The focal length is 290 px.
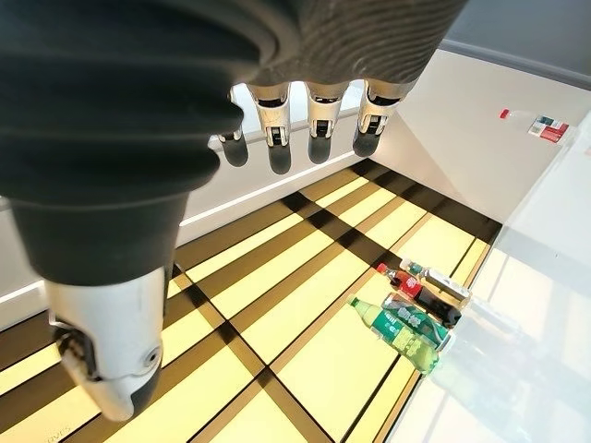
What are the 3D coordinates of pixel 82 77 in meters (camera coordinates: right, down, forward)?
(-0.028, -0.022, 0.041)

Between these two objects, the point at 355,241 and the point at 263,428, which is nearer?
the point at 263,428

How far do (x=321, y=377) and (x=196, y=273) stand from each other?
463mm

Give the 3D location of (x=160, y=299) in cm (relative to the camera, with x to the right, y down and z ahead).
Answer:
(-2.8, 1.5, 6.7)

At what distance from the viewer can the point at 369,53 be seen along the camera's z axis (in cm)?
8.3

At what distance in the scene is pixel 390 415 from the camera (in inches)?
25.76

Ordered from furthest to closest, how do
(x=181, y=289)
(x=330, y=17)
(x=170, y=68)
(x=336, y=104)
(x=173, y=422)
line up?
(x=181, y=289)
(x=173, y=422)
(x=336, y=104)
(x=330, y=17)
(x=170, y=68)

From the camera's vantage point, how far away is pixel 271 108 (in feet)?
0.444

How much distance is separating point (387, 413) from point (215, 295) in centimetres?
52.0

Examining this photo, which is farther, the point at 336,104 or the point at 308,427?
the point at 308,427

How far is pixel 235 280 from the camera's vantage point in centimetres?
89.6

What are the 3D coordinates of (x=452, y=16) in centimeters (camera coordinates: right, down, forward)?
(4.4, -5.7, 7.5)

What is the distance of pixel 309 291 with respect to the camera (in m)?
0.901

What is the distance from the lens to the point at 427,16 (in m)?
0.072

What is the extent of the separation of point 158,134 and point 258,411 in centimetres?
71.7

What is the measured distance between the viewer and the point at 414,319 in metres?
0.722

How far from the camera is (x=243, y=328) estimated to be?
2.571 feet

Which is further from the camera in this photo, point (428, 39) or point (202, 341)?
point (202, 341)

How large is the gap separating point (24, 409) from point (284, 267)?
2.295 ft

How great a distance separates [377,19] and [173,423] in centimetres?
73.6

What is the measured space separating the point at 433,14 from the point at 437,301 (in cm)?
82.5

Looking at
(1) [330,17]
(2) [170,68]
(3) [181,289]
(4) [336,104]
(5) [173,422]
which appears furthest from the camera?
(3) [181,289]

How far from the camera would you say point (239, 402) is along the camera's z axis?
65.3 centimetres
